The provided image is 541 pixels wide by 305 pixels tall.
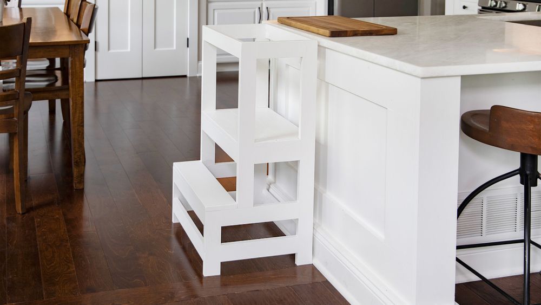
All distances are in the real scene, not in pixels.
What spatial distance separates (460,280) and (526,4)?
2.88 metres

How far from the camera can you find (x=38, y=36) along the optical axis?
3.34 m

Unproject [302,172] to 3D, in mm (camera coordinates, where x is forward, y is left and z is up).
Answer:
(2441, -117, -72)

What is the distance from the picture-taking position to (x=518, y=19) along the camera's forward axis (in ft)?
10.1

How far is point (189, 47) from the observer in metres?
6.57

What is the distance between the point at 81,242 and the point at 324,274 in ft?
3.30

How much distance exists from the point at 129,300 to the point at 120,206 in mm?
942

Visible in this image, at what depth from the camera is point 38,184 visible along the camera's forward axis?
3.40m

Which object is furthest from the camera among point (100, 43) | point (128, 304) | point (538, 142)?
point (100, 43)

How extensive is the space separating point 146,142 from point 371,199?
2.35m

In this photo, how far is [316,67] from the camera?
2367 mm

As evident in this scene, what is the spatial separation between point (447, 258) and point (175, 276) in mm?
1004

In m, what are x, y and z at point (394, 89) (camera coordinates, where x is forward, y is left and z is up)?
(1.92, -0.36, 0.18)

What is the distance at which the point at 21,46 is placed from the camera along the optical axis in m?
2.84

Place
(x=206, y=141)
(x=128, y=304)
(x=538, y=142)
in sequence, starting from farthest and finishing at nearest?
(x=206, y=141)
(x=128, y=304)
(x=538, y=142)

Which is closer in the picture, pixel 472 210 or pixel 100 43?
pixel 472 210

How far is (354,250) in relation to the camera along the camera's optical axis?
229cm

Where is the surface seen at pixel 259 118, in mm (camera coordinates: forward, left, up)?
(2711, 46, 140)

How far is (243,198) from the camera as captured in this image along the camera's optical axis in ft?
7.89

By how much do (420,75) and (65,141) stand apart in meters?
2.98

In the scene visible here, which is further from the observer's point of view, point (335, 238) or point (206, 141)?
point (206, 141)

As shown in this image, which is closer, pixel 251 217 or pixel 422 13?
pixel 251 217

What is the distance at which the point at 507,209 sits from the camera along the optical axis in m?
2.38
